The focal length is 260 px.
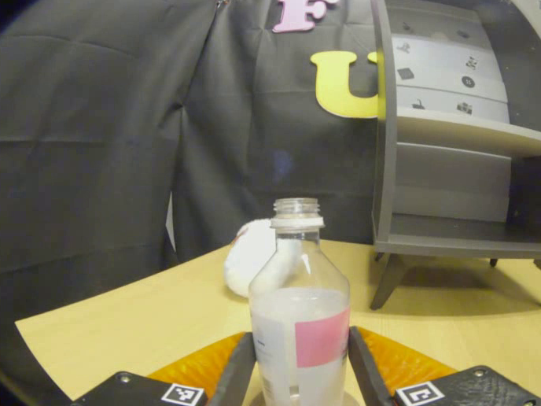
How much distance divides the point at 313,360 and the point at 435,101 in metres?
0.69

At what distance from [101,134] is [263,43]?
2.501 feet

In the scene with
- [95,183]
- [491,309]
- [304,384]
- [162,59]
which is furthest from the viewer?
[162,59]

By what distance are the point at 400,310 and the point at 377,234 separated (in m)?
0.18

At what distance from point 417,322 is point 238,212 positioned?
0.77m

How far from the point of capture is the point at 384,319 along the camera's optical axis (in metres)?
0.34

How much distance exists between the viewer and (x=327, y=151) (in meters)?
0.80

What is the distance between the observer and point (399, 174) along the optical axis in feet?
1.79

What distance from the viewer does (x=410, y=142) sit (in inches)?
20.16

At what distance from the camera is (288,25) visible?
857 millimetres

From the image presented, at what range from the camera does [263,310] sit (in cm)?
11.5

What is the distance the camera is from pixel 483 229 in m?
0.37

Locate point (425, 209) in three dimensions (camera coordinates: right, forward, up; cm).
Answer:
(37.8, 53.0, -1.7)

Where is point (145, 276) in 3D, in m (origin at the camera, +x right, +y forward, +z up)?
(-0.494, 0.857, -0.317)

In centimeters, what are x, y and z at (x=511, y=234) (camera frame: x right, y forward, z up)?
(47.0, 32.0, -7.0)

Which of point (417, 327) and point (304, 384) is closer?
point (304, 384)

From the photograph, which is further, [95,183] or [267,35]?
[267,35]

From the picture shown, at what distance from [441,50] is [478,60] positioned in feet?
0.41

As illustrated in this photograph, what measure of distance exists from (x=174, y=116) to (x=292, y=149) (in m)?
0.53

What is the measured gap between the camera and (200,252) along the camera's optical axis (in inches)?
41.85

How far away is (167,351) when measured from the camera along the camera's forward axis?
256 mm

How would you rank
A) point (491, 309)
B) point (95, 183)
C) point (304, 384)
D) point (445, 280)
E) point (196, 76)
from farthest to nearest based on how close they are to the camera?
point (196, 76) → point (95, 183) → point (445, 280) → point (491, 309) → point (304, 384)

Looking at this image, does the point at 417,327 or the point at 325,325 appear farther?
the point at 417,327
